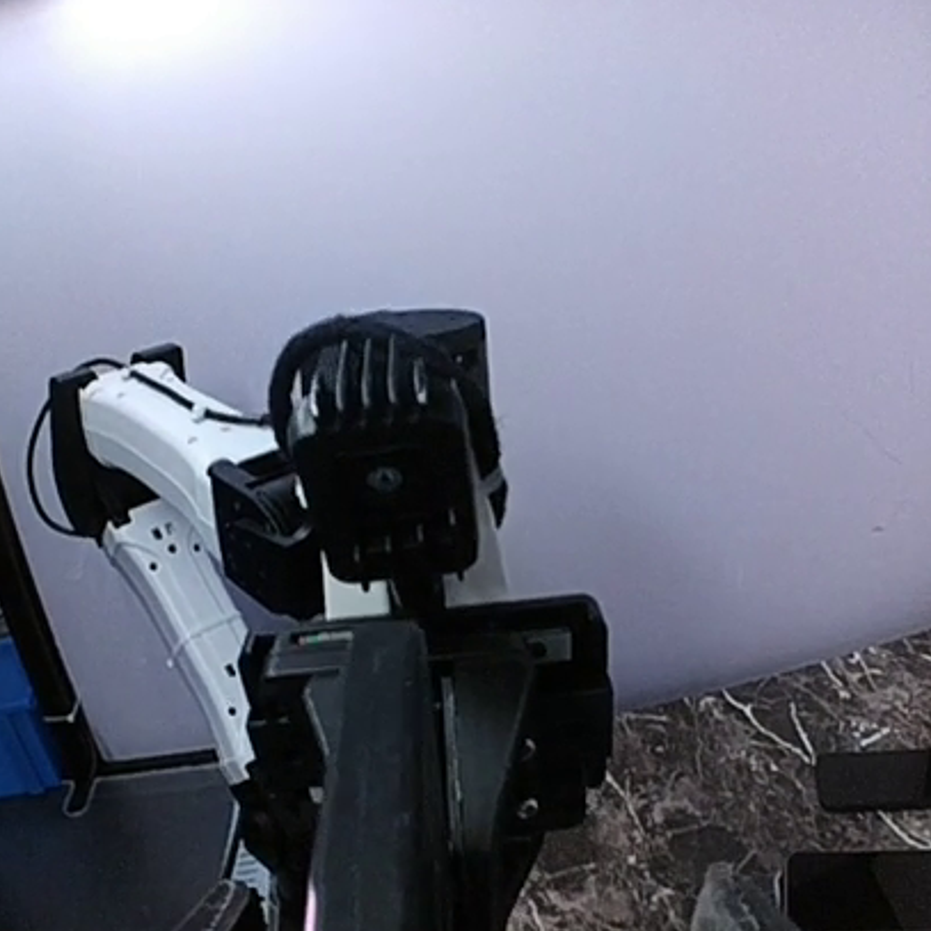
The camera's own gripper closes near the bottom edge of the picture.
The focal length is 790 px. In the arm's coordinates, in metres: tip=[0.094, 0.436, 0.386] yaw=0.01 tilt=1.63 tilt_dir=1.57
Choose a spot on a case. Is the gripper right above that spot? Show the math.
Case: pixel (374, 845)
Spot straight below the gripper: below the image
Offset right in the image ≈ -0.010 m
Offset up in the image ≈ -0.005 m (measured parallel to the ground, though from here the point appears above the landing spot)
Image right, in the arm's axes = (cos(yaw), sin(yaw)) = (cos(0.01), sin(0.01)) = (1.000, 0.010)
Image up, in the arm's axes = (-sin(yaw), cos(yaw)) = (-0.010, 1.000)
Move = offset right × image right + offset up × image up = -0.010 × (1.000, 0.010) + (-0.005) × (-0.010, 1.000) = (-0.010, -0.005) m
Goal = tip + move = (0.094, 0.436) + (-0.010, -0.005) = (0.084, 0.431) m
Length of the move = √((-0.010)² + (-0.005)²) = 0.011 m
Lined up (within 0.02 m)? 0.011 < 0.02, so yes
